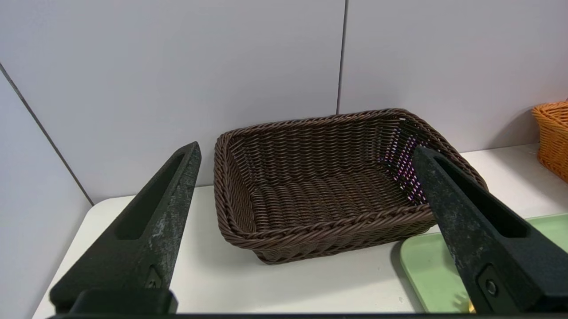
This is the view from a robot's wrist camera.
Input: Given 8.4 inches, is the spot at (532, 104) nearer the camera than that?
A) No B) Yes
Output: A
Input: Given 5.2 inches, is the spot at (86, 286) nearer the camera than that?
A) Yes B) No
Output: A
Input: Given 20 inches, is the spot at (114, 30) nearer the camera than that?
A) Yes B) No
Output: A
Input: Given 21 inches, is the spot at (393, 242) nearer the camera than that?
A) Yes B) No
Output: A
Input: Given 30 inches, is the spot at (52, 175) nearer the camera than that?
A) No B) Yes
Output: B
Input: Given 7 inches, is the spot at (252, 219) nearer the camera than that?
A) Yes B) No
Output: B
